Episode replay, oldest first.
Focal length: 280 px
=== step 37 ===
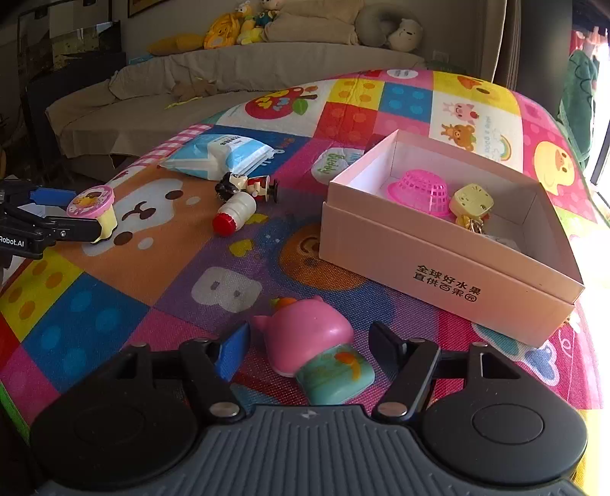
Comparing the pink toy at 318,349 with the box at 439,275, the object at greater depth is the box.
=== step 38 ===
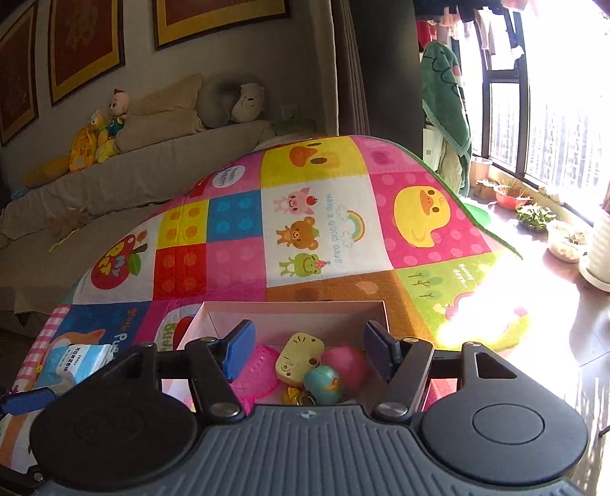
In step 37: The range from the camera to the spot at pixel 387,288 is 208mm.
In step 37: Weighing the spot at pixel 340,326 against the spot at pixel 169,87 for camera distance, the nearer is the spot at pixel 340,326.
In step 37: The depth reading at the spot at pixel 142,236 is 243mm.
